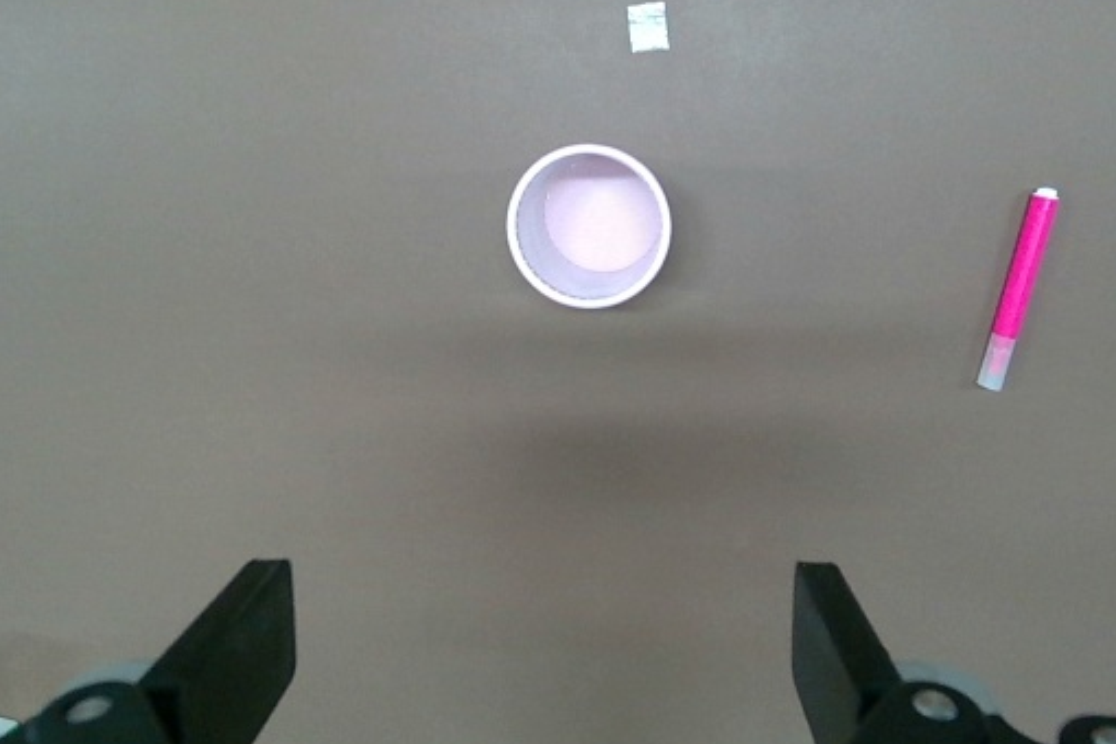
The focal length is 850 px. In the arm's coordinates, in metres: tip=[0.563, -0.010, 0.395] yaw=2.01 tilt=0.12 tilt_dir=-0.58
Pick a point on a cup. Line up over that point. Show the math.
Cup: at (589, 213)
Spot straight below the gripper: (638, 292)
Offset right in the image ≈ -0.034 m
Offset up in the image ≈ 0.035 m
Image right, in the arm's axes = (cos(yaw), sin(yaw)) = (cos(2.01), sin(2.01)) = (-0.425, 0.905)
Image up, in the arm's axes = (-sin(yaw), cos(yaw)) = (-0.905, -0.425)
Move = offset right × image right + offset up × image up = -0.034 × (-0.425, 0.905) + 0.035 × (-0.905, -0.425) = (-0.017, -0.046) m
New position = tip + move = (0.563, -0.010) + (-0.017, -0.046) = (0.546, -0.056) m
Distance to move = √((-0.017)² + (-0.046)²) = 0.049 m
Lined up before moving (within 0.02 m)? 0.049 ≥ 0.02, so no
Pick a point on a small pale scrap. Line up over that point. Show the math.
Small pale scrap: at (644, 16)
Spot straight below the gripper: (638, 292)
Offset right in the image ≈ -0.001 m
Offset up in the image ≈ 0.156 m
Image right, in the arm's axes = (cos(yaw), sin(yaw)) = (cos(2.01), sin(2.01)) = (-0.425, 0.905)
Image up, in the arm's axes = (-sin(yaw), cos(yaw)) = (-0.905, -0.425)
Move = offset right × image right + offset up × image up = -0.001 × (-0.425, 0.905) + 0.156 × (-0.905, -0.425) = (-0.141, -0.067) m
New position = tip + move = (0.563, -0.010) + (-0.141, -0.067) = (0.422, -0.077) m
Distance to move = √((-0.141)² + (-0.067)²) = 0.156 m
Lined up before moving (within 0.02 m)? 0.156 ≥ 0.02, so no
